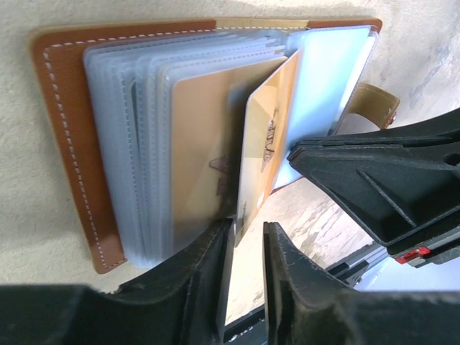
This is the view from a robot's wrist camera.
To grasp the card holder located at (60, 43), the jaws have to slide left.
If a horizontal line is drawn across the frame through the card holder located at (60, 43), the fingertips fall below it.
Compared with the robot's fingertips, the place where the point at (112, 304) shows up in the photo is lower.
